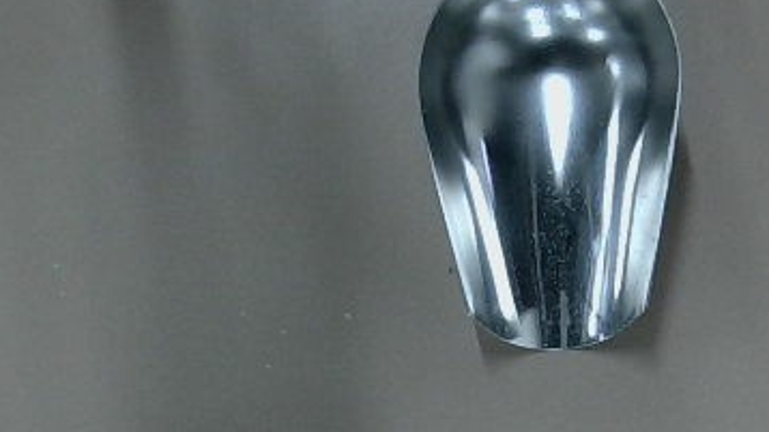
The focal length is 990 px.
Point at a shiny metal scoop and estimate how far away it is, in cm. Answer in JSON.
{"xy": [548, 54], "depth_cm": 36.5}
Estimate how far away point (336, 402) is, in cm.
40.3
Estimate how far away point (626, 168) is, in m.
0.37
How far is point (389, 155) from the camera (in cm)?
40.7
